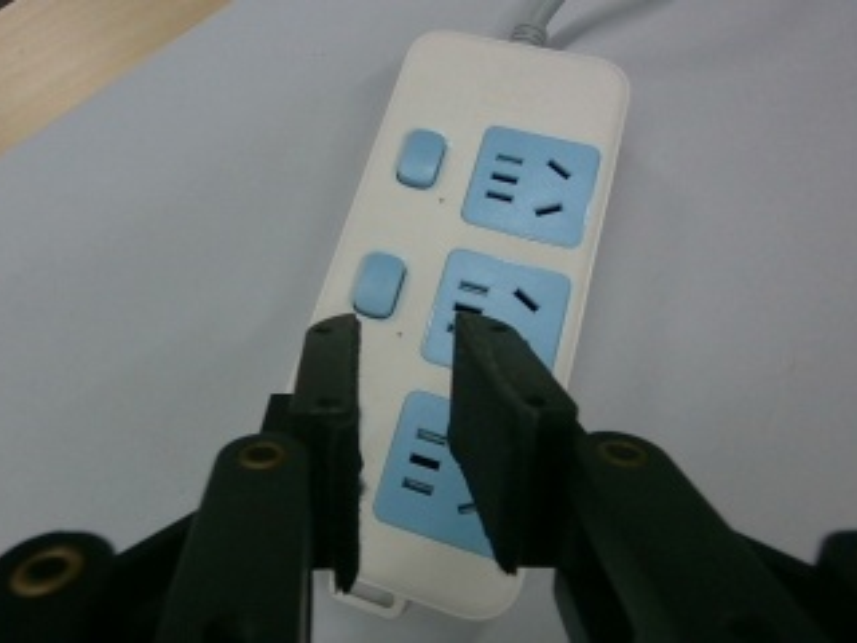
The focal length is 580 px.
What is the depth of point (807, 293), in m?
0.187
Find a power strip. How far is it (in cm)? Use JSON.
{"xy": [475, 221], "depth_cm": 16.7}
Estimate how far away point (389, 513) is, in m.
0.144
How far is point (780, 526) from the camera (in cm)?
16.5
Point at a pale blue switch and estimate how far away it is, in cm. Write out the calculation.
Position in the image: (384, 269)
Endpoints: (368, 314), (388, 255)
Apparent size = √((388 − 368)² + (314 − 255)²) = 62 px
Actual size ≈ 1.8 cm
Depth = focal length × actual size ÷ apparent size = 580 × 1.8 ÷ 62 = 16.8 cm
